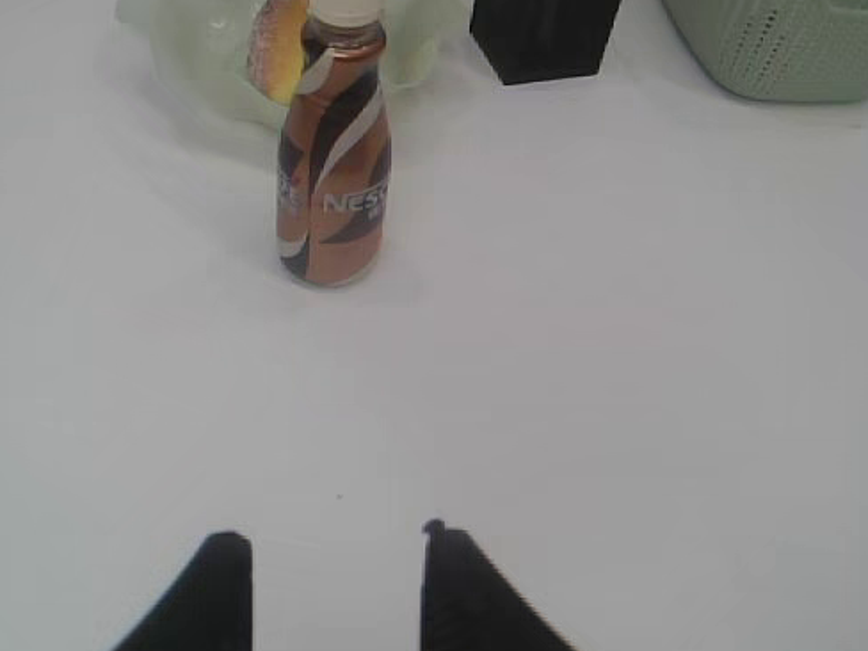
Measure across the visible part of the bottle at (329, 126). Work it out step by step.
Real span ≈ 4.8 cm
Opposite edges: (285, 126), (386, 126)
Span in the image = 386 − 285 = 101 px
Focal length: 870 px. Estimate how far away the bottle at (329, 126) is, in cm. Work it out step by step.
Depth = focal length × real span ÷ span in the image = 870 × 4.8 ÷ 101 = 41.3 cm
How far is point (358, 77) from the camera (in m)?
0.388
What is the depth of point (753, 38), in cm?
56.7
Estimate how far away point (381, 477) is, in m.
0.407
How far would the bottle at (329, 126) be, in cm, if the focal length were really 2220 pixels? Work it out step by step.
Depth = focal length × real span ÷ span in the image = 2220 × 4.8 ÷ 101 = 105.5 cm
